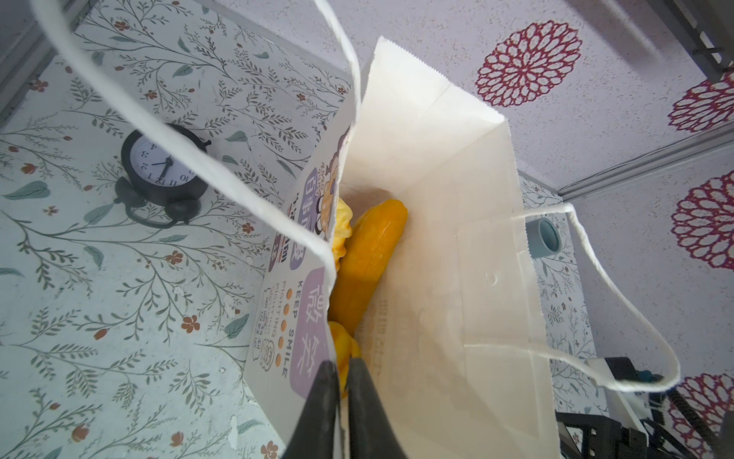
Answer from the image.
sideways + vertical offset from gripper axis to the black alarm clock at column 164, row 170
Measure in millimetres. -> left by 210 mm; up by 8 mm
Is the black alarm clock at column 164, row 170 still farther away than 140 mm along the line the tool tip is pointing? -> yes
